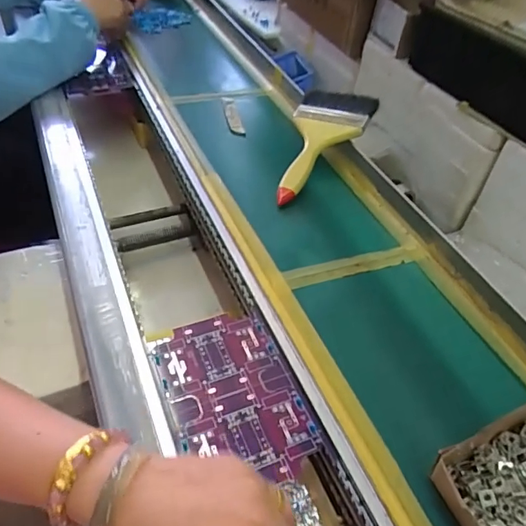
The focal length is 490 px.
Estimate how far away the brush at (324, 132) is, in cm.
62.4
